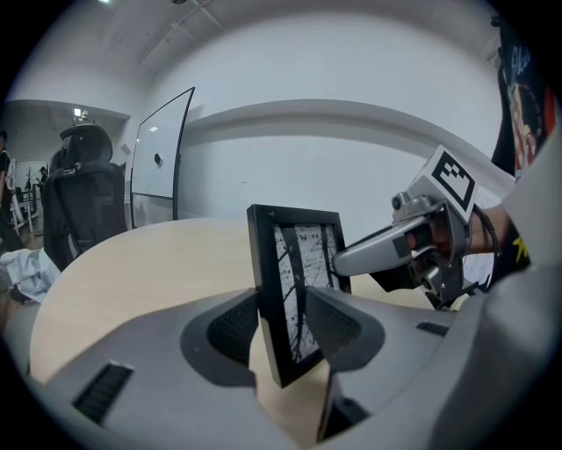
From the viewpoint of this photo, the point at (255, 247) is 10.9 centimeters away.
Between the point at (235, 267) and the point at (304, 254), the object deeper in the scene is the point at (235, 267).
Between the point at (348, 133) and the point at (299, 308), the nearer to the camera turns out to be the point at (299, 308).
